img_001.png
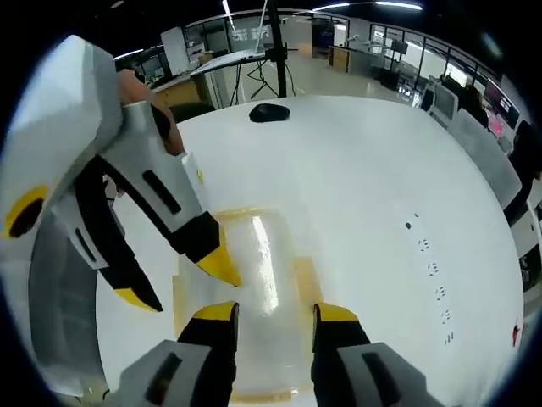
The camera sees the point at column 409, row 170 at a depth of 11.3 inches.
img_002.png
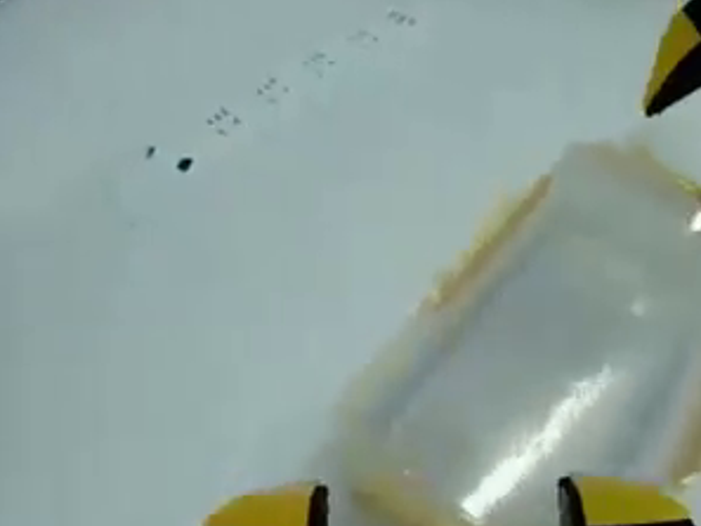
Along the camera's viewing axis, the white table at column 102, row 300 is 10.4 inches out.
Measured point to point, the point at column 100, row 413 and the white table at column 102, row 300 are 2.6 inches apart.
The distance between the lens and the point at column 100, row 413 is 9.1 inches.
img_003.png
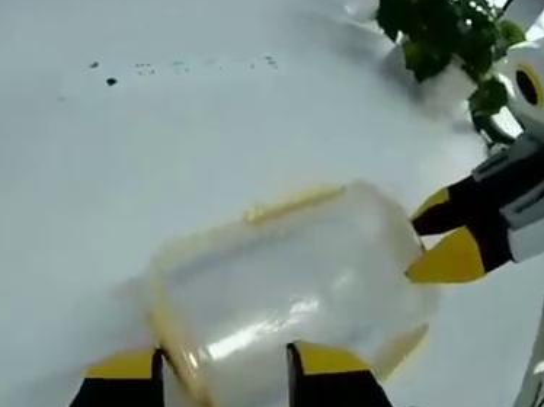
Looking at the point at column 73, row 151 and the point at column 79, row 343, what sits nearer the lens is the point at column 79, row 343.
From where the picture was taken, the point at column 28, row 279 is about 5.7 inches away.
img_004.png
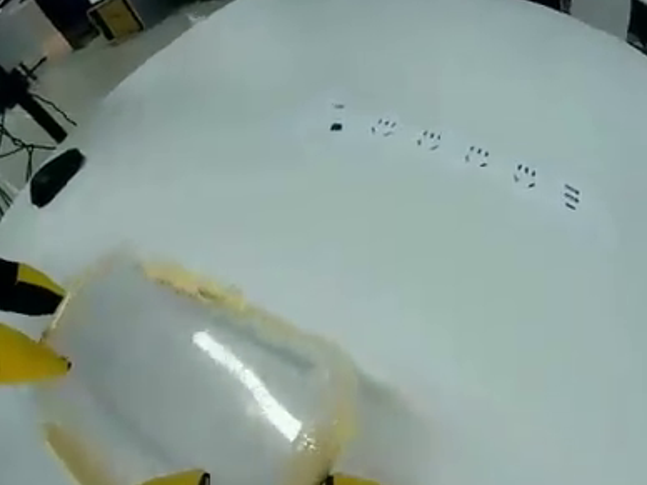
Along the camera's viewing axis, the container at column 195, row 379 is 7.9 inches out.
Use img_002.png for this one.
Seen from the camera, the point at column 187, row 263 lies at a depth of 10.7 inches.
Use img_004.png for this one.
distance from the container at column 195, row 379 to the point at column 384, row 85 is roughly 12.9 inches
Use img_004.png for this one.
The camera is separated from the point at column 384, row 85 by 13.6 inches.
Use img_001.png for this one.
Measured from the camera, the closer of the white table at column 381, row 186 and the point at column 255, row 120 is the white table at column 381, row 186.
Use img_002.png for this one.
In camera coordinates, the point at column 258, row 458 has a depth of 8.4 inches.
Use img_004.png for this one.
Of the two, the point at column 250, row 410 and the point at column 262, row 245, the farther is the point at column 262, row 245.
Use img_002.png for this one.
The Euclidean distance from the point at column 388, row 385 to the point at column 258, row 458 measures 2.7 inches.
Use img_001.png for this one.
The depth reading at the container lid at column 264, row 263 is 8.7 inches.
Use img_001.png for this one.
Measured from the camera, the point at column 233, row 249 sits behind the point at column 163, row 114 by 6.6 inches.
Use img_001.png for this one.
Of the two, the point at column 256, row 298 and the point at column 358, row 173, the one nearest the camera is the point at column 256, row 298.
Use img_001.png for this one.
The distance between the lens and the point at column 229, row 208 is 10.6 inches.
